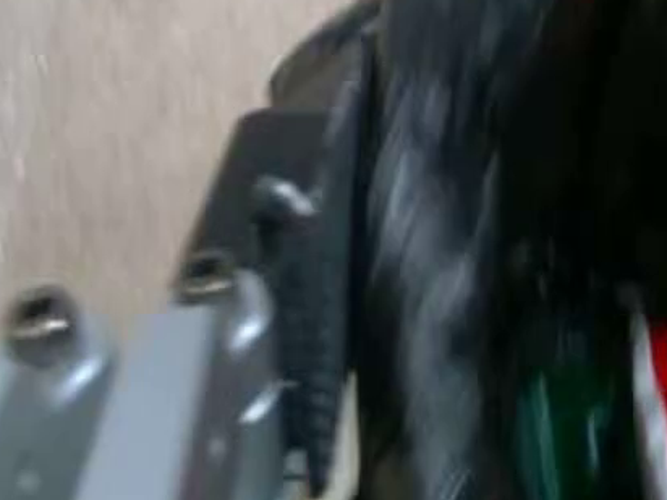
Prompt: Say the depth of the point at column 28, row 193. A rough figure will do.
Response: 17 inches

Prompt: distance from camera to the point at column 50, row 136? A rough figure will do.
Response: 17 inches

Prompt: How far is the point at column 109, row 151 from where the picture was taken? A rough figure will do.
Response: 17 inches

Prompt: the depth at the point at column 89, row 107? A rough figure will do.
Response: 17 inches

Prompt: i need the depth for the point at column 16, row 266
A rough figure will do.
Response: 16 inches

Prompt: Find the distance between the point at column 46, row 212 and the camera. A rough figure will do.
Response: 17 inches

